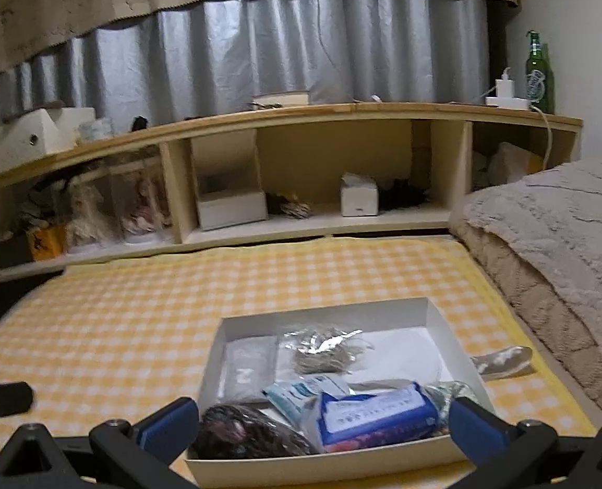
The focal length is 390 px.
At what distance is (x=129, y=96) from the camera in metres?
1.069

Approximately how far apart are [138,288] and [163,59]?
72.6 centimetres

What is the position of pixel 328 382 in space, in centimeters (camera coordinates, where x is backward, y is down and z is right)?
(-45.9, 17.1, 3.4)

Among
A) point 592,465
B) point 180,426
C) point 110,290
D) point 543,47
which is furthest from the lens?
point 543,47

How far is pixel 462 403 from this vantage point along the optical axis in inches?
4.35

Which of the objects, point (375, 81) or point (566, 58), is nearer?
point (566, 58)

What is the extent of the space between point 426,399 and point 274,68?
1.009 m

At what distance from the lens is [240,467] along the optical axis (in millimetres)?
312

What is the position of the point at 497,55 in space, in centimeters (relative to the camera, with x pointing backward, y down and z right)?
(-112.7, -69.6, 66.4)

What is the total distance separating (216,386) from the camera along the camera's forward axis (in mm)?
472

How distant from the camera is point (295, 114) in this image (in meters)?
0.806

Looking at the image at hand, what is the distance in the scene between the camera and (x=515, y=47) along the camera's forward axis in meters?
1.049

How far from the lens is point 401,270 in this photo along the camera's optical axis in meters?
0.736

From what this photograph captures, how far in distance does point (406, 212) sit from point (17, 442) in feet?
3.272

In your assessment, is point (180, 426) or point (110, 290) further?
point (110, 290)

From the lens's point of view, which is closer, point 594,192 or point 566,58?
point 594,192

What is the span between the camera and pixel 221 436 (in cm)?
34.0

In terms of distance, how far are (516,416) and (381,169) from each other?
844 millimetres

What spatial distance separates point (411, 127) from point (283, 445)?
0.962 meters

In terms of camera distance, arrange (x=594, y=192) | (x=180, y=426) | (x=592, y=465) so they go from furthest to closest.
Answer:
(x=594, y=192) → (x=180, y=426) → (x=592, y=465)

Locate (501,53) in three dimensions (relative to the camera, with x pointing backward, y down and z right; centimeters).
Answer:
(-112.3, -70.7, 67.8)

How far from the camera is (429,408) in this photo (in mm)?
333

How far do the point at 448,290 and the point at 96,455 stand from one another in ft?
2.180
